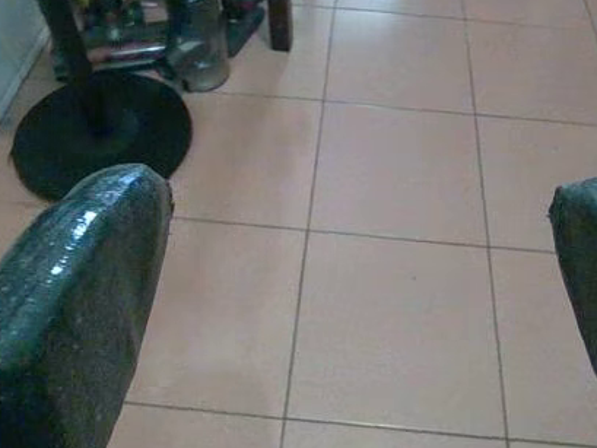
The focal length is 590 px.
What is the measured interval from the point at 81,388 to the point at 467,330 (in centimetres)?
82.8

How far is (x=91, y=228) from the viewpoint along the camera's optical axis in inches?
2.96

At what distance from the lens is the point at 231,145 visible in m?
1.02

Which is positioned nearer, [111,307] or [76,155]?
[111,307]

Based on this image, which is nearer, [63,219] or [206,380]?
[63,219]

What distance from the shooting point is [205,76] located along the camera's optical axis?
106.3cm

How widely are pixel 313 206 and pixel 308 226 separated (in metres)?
0.04

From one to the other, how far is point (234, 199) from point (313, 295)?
0.682 ft

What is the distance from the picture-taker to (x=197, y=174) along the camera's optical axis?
98.7 centimetres

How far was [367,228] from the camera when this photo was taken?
932mm

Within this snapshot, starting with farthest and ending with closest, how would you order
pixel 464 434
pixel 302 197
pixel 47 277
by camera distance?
pixel 302 197
pixel 464 434
pixel 47 277

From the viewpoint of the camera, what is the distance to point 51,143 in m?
0.99

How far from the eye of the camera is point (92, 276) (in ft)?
0.24

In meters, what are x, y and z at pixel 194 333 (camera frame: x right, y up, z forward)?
(-0.143, -0.151, 0.856)

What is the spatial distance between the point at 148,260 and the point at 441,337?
2.610 feet

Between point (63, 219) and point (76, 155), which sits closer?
point (63, 219)

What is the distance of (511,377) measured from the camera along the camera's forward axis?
81.0 centimetres

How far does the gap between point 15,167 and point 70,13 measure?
11.92 inches

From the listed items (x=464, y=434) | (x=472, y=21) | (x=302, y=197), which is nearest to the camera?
(x=464, y=434)

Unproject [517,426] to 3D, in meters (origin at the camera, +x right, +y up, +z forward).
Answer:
(0.285, -0.262, 0.778)

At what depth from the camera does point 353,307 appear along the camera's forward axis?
86.8 cm

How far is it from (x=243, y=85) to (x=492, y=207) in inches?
19.80

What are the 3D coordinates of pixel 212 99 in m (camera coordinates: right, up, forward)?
(-0.156, 0.228, 1.078)
